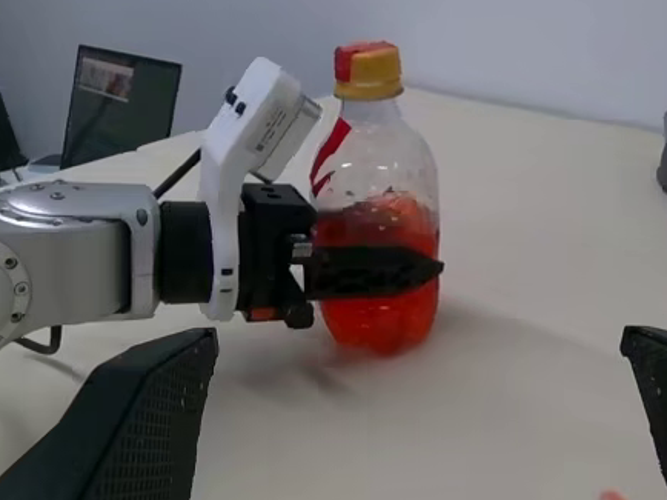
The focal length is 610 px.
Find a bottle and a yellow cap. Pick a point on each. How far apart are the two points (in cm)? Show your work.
Bottle: pixel (375, 182), depth ≈ 28.7 cm
Yellow cap: pixel (369, 65), depth ≈ 26.7 cm
Gap in the image plane ≈ 4.8 cm
Depth gap = 28.7 - 26.7 = 2.0 cm
Distance = √(gap in the image plane² + depth gap²) = √(4.8² + 2.0²) = 5.2 cm
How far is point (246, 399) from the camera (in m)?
0.316
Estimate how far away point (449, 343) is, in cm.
34.2
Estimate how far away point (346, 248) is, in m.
0.294
